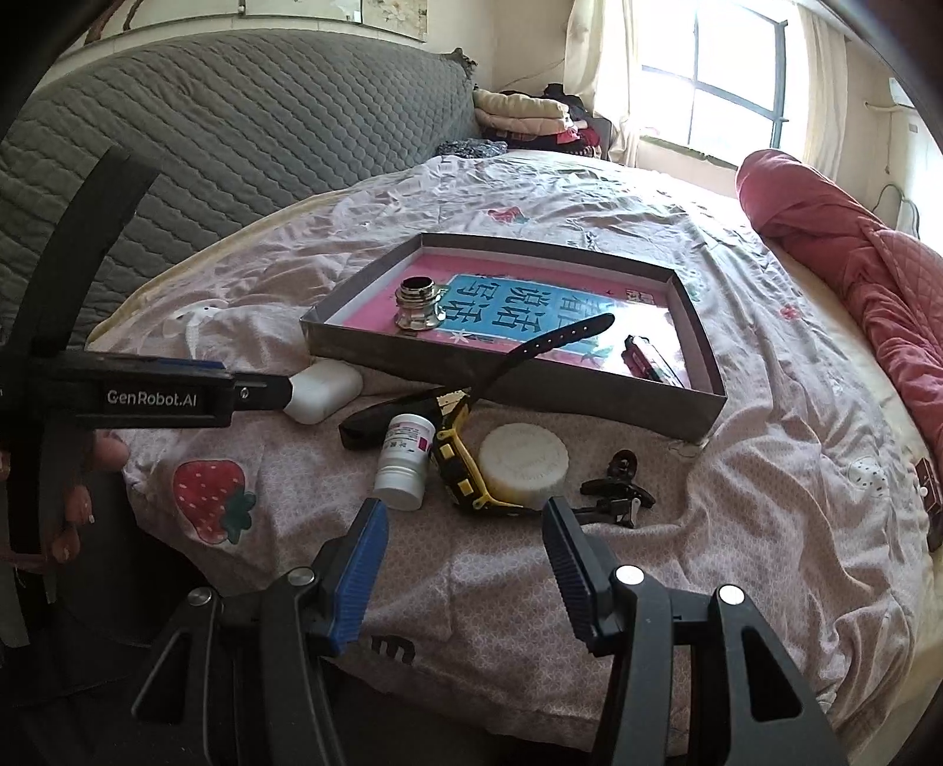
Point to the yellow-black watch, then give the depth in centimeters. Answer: (465, 471), 16.0 centimeters
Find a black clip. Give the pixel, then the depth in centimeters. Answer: (616, 485), 17.9 centimeters
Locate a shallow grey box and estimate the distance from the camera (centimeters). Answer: (609, 402), 20.6 centimeters
